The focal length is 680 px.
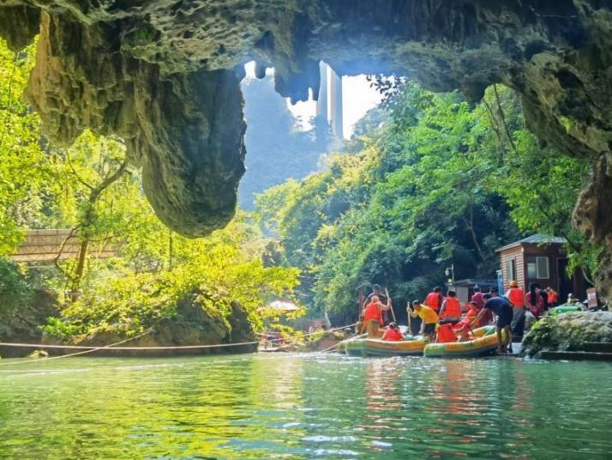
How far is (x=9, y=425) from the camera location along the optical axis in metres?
6.75

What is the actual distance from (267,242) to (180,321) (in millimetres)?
29467

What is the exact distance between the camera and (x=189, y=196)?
1109 centimetres

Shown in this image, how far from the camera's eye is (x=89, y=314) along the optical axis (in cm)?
2200

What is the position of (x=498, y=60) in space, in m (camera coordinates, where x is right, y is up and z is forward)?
(2.53, 2.22, 8.91)

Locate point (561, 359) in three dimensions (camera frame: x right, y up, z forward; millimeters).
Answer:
(5435, -2740, 14414)

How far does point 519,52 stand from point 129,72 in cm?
524

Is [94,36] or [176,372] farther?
[176,372]

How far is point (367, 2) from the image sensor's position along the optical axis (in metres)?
8.02

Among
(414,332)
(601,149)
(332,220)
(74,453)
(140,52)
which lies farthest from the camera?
(332,220)

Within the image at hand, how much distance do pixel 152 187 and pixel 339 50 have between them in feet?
14.0

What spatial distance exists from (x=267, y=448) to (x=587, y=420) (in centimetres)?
329

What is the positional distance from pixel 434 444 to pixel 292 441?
1.14m

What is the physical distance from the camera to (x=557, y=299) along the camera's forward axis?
22766 millimetres

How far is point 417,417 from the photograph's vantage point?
22.2ft

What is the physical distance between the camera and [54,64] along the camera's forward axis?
9.38 m

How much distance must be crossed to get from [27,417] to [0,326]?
1526 centimetres

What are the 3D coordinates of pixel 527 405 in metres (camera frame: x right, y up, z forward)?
(2.51, -1.98, 7.68)

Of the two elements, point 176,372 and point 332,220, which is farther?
point 332,220

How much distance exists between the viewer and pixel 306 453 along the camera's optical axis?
16.6 feet

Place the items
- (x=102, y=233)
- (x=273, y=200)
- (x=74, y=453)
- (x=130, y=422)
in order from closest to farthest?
1. (x=74, y=453)
2. (x=130, y=422)
3. (x=102, y=233)
4. (x=273, y=200)

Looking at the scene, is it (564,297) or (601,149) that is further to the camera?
(564,297)

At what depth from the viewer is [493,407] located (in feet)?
24.6
